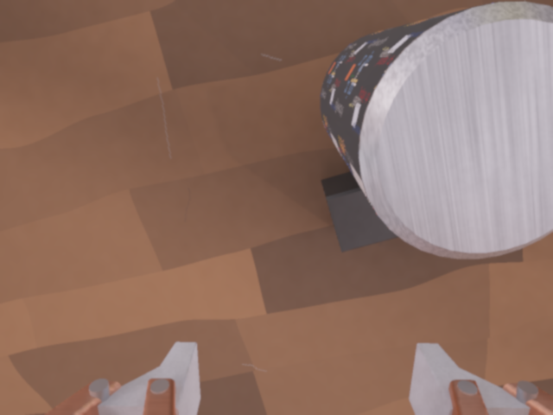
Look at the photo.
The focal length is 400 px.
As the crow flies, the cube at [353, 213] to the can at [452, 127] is 11 centimetres.
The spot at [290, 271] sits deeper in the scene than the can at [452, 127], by 15 centimetres.
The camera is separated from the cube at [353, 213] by 20 centimetres.
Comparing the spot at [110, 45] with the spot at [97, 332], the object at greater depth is the spot at [97, 332].
